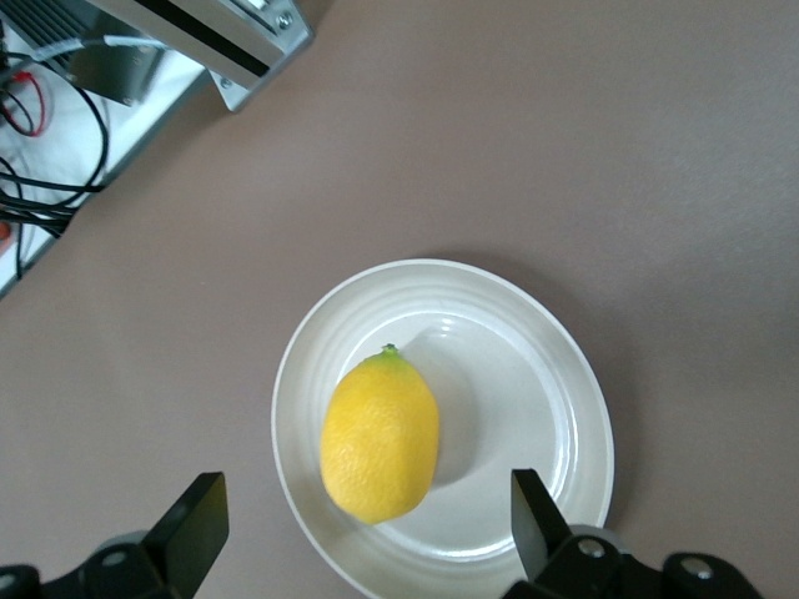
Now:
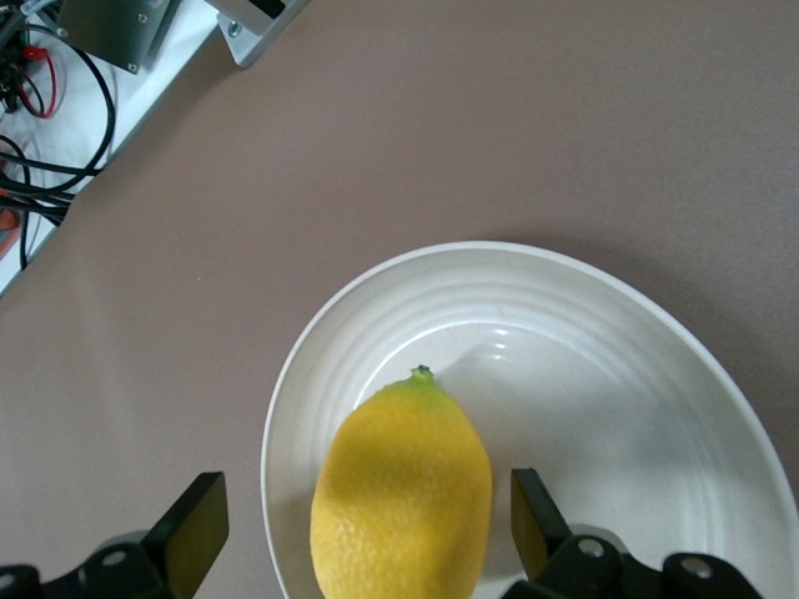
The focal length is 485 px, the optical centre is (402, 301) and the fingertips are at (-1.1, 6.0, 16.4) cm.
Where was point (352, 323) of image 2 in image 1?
[337, 316]
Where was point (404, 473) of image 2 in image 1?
[383, 412]
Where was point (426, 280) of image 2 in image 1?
[389, 283]
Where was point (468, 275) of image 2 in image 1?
[419, 280]
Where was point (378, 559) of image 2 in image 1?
[369, 465]
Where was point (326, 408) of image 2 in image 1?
[317, 379]
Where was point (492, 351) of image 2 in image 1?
[436, 332]
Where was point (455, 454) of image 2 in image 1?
[414, 400]
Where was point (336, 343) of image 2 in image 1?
[325, 331]
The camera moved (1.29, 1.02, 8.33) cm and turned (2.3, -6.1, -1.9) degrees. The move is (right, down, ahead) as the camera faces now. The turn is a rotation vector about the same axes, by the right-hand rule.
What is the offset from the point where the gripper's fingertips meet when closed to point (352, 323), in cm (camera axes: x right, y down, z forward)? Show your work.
Match in image 1: (337, 316)
Lens distortion: small
Without the rotation = (337, 316) rotated by (-2.3, 6.1, 1.9) degrees = (388, 334)
Parallax in x = 388 - 352 = 36 px
Pixels from centre = 388 - 402 = -14 px
Depth = (focal length * move right - pixels from centre * move ahead) / parallax = (485 * 1.29 - (-14) * 8.33) / 36 = (625.65 - (-116.62)) / 36 = 742.27 / 36 = 20.6 cm
Right of the camera = (x - centre x) * depth / focal length = (352 - 402) * 20.6 / 485 = -2.1 cm
Down from the camera = (y - centre y) * depth / focal length = (323 - 301) * 20.6 / 485 = 0.9 cm
From the fingertips = (right, down, depth) - fingertips = (-2.1, 0.9, 20.6) - (-1.1, 6.0, 16.4) = (-1.0, -5.1, 4.2) cm
Would the fingertips close on that exact spot? no
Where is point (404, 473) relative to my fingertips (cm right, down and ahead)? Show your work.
Match in image 1: (383, 412)
Lens distortion: small
Without the rotation = (383, 412) rotated by (-2.3, 6.1, 1.9) degrees = (431, 433)
Parallax in y = 433 - 473 = -40 px
Pixels from centre = 433 - 301 = 132 px
Depth = (focal length * move down - pixels from centre * move ahead) / parallax = (485 * 1.02 - 132 * 8.33) / (-40) = (494.7 - 1099.56) / (-40) = -604.86 / (-40) = 15.1 cm
Right of the camera = (x - centre x) * depth / focal length = (404 - 402) * 15.1 / 485 = 0.1 cm
Down from the camera = (y - centre y) * depth / focal length = (473 - 301) * 15.1 / 485 = 5.4 cm
From the fingertips = (right, down, depth) - fingertips = (0.1, 5.4, 15.1) - (-1.1, 6.0, 16.4) = (1.2, -0.6, -1.3) cm
Would the fingertips close on that exact spot? yes
